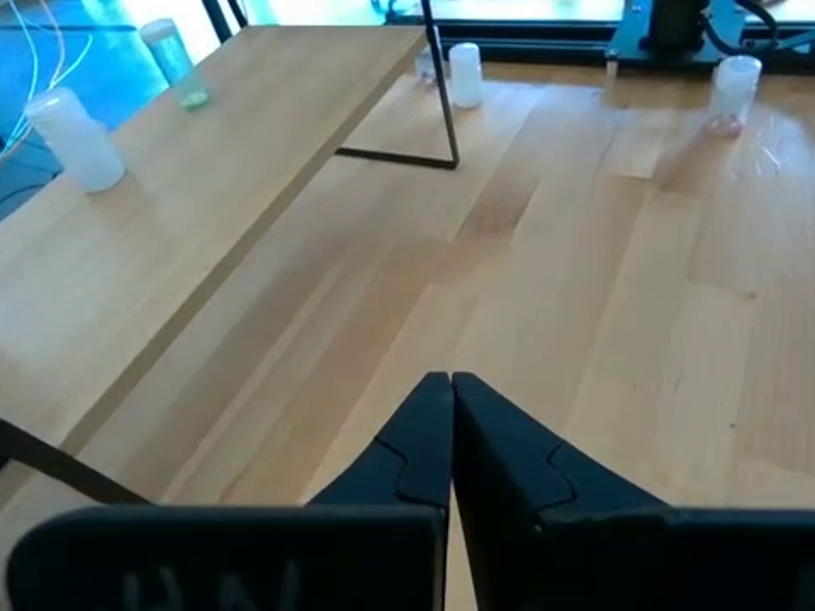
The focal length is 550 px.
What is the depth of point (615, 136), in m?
0.542
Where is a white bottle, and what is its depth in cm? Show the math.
Location: (77, 136)
Edges: (54, 155), (99, 122)
Apparent size = √((99 - 54)² + (155 - 122)²) = 56 px
Real size ≈ 3.6 cm
Depth = focal length × real size / apparent size = 550 × 3.6 / 56 = 35.4 cm
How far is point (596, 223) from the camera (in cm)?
47.0
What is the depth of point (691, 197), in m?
0.467
